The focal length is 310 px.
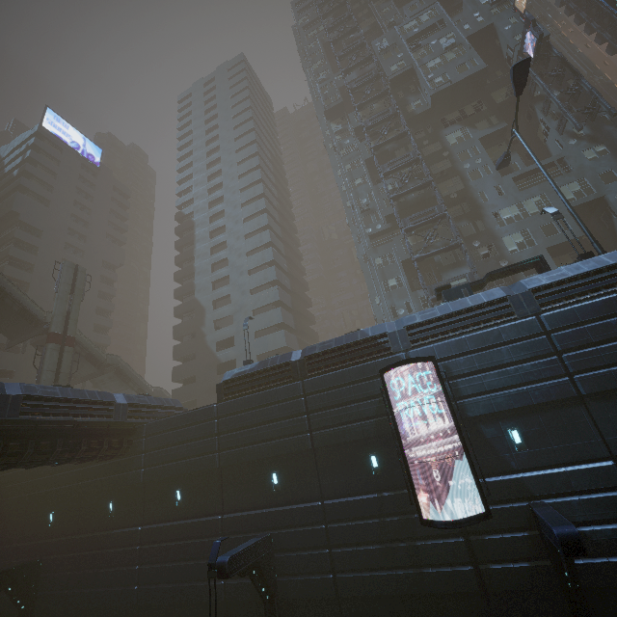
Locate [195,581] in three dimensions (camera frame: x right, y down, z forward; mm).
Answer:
(-6013, 14507, 16375)

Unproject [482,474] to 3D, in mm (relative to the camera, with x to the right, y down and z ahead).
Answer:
(7218, 6898, 12797)

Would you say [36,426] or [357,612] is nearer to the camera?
[357,612]

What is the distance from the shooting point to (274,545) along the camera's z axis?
15234mm

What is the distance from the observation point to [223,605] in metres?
15.5

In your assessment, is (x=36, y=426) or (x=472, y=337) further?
(x=36, y=426)

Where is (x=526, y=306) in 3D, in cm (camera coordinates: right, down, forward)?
(1030, -11, 1455)

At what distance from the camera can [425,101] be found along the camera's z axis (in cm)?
3691

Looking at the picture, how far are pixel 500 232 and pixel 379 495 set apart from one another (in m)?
27.0

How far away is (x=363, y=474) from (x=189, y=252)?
42.4 meters

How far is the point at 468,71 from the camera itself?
34.0 metres

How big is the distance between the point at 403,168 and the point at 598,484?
3164cm

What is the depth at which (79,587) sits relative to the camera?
1900 centimetres

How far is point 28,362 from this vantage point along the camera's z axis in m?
37.4

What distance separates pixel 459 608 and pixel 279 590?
782 cm

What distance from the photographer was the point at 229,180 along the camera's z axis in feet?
162

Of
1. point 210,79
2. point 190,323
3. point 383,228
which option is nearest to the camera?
point 383,228

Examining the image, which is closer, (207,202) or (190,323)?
(190,323)

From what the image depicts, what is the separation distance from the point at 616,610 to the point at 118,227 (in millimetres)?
72253

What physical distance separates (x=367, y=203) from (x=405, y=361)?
90.3 feet

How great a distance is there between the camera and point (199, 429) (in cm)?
1925

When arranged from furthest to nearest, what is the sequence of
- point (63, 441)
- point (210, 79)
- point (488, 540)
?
point (210, 79) → point (63, 441) → point (488, 540)

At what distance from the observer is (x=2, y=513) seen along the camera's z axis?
24.3 m
